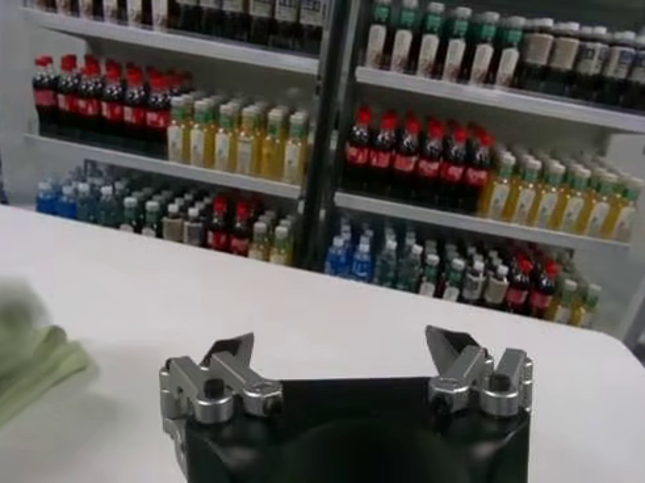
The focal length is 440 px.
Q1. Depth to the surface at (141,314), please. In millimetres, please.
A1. 464

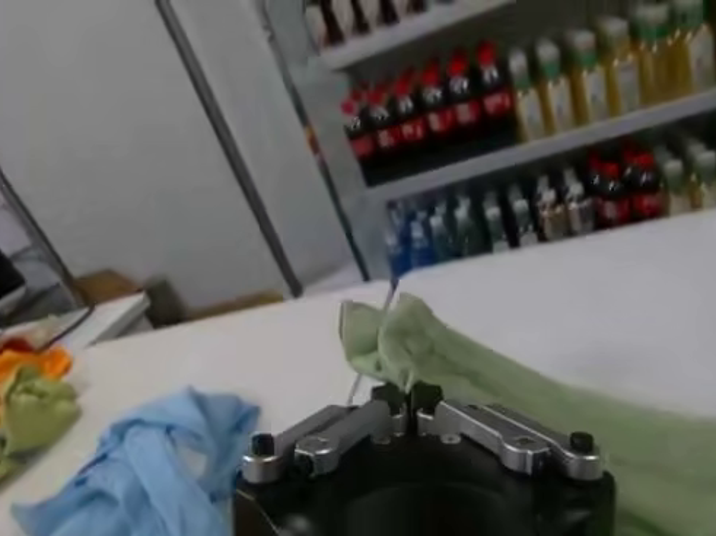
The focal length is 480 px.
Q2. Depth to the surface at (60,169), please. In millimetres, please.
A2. 2221

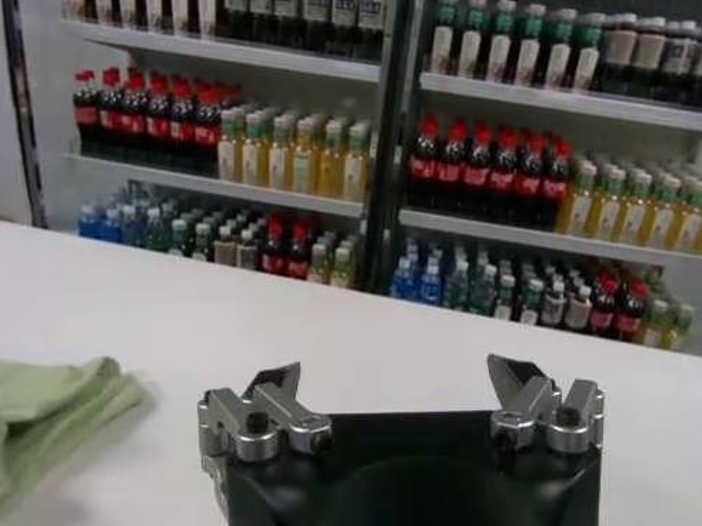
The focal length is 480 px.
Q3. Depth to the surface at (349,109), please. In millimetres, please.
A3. 1519

